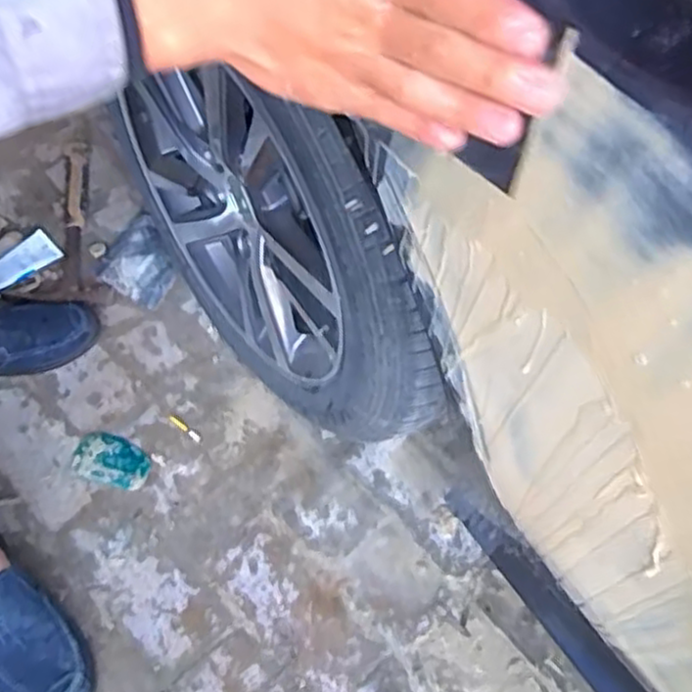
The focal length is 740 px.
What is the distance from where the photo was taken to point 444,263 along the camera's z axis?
41.5 cm

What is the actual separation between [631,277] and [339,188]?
0.30 m

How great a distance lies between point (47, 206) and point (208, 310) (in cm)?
34.9

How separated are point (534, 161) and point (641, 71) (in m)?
0.06

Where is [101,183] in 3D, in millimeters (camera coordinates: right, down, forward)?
(-395, -262, 1194)

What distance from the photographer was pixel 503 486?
0.52 m

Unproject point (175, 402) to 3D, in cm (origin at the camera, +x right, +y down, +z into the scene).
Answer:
(-23.6, 7.9, 102.2)

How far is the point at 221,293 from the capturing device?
100.2 cm

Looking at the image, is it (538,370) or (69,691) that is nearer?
(538,370)

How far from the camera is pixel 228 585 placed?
0.89 m

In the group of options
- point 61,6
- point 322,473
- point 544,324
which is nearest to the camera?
point 61,6

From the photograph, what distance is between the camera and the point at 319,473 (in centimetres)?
97.8

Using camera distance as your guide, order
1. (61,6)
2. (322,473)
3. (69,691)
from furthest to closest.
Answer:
1. (322,473)
2. (69,691)
3. (61,6)

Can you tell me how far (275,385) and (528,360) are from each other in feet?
1.94

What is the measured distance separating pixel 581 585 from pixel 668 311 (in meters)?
0.27

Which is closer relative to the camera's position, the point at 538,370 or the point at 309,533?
the point at 538,370

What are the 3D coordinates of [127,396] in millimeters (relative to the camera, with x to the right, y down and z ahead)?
(-301, 70, 1015)

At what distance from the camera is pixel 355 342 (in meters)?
0.67

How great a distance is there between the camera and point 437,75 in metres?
0.32

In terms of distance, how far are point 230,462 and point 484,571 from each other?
0.36 metres

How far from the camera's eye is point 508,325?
399 mm

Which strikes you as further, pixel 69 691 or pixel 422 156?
pixel 69 691

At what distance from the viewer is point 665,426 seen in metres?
0.34
